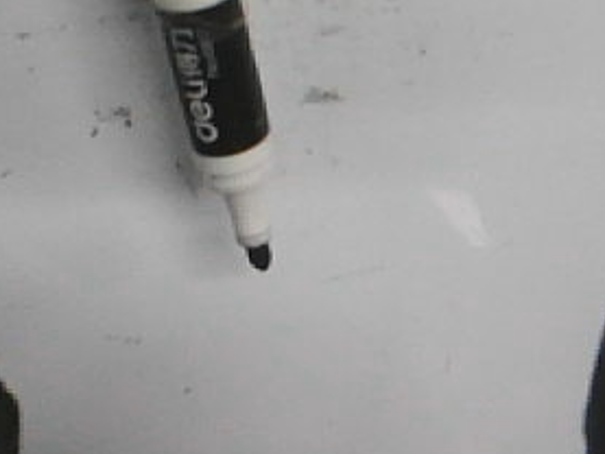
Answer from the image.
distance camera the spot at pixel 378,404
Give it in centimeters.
I'd say 25.4 centimeters.

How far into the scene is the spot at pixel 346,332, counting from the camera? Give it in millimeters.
Close to 241 millimeters.

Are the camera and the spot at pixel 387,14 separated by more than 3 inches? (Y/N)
Y.

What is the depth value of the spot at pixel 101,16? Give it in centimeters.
Close to 19.4 centimeters.

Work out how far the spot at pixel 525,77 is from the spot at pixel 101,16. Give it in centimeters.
Somewhere around 8.1 centimeters.

